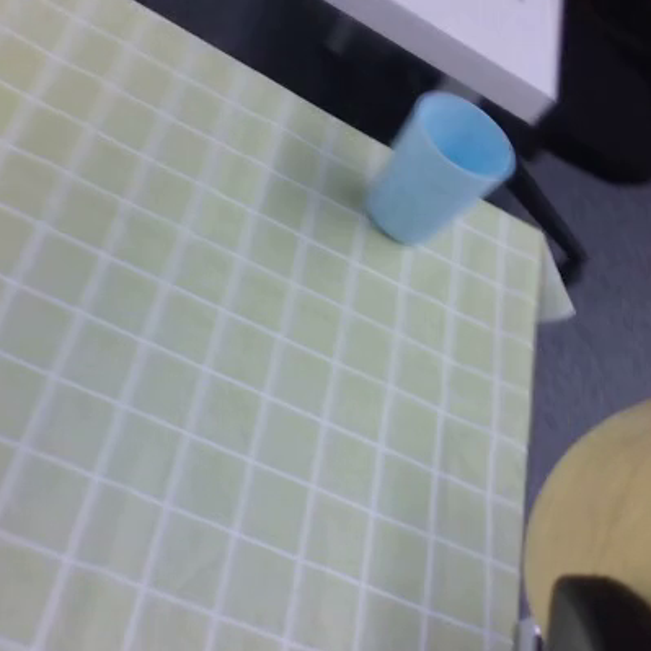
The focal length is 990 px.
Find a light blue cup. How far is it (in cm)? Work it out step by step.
Pixel: (438, 167)
Edges: (376, 226), (487, 115)
Size in pixels = sqrt((487 - 376)^2 + (226 - 115)^2) = 157 px
Physical size ≈ 11.6 cm
Distance from the camera = focal length * physical size / size in pixels = 990 * 11.6 / 157 = 73.1 cm
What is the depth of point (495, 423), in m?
0.714
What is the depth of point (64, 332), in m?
0.592
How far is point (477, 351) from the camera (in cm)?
75.1
